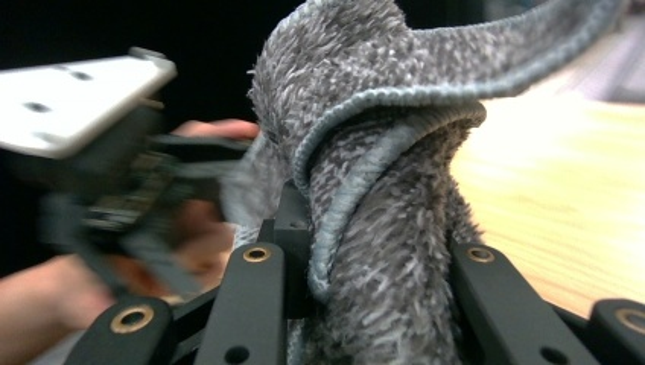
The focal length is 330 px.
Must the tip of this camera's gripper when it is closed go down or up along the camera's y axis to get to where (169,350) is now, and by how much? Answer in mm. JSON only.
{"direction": "down", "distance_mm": 23}

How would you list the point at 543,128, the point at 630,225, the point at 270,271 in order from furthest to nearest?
the point at 543,128 → the point at 630,225 → the point at 270,271

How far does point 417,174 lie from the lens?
0.237 ft

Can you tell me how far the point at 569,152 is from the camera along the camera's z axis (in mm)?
377

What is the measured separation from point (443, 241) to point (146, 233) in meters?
0.134

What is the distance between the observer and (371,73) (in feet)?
0.238

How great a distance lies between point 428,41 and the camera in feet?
0.237

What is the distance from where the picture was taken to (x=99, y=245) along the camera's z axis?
14.9 cm

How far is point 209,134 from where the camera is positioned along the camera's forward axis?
19.3 cm

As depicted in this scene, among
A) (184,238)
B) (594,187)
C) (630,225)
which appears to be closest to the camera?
(184,238)

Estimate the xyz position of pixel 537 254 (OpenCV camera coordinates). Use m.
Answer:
(0.182, 0.061, 0.276)

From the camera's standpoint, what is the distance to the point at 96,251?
0.147 m

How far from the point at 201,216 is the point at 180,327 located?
0.144 metres

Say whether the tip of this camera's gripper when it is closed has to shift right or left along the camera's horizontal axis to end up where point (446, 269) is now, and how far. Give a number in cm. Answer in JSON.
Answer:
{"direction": "right", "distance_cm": 1.8}

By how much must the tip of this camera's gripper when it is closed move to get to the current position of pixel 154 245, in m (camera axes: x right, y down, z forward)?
(-0.085, 0.022, 0.037)

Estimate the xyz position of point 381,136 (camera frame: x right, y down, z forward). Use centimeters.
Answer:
(1.3, -1.0, 7.2)

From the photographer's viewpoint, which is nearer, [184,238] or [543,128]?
[184,238]

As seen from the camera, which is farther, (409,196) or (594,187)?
(594,187)

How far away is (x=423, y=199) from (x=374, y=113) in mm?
22

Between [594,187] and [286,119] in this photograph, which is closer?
[286,119]

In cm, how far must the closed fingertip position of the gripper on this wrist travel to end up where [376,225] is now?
4.2

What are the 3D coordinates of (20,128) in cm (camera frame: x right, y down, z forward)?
(-10.1, -1.8, 11.0)

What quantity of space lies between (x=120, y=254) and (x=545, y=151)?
1.430 feet

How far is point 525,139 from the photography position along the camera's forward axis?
421 mm

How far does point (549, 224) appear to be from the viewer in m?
0.300

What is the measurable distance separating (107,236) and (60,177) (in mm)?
33

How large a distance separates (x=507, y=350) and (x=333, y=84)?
61 mm
